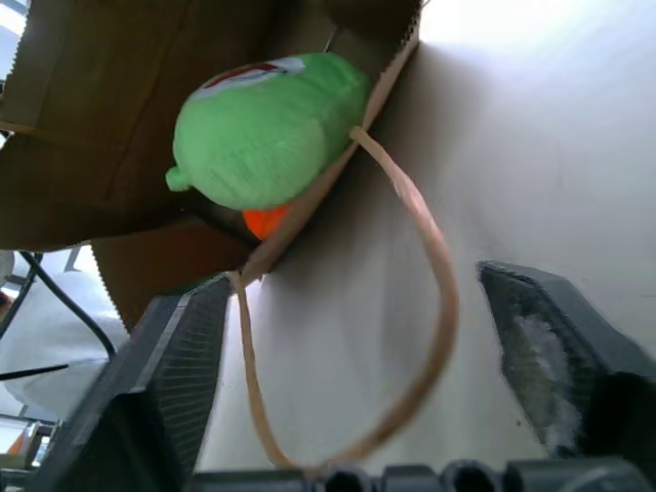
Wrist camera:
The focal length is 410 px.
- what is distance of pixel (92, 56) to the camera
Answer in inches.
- 7.8 inches
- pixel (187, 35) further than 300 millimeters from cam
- Nope
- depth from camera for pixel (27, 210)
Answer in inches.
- 8.5 inches
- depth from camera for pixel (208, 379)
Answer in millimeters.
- 82 millimeters
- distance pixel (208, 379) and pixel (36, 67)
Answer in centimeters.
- 18.9 centimeters
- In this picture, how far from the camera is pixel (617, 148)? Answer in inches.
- 4.7 inches
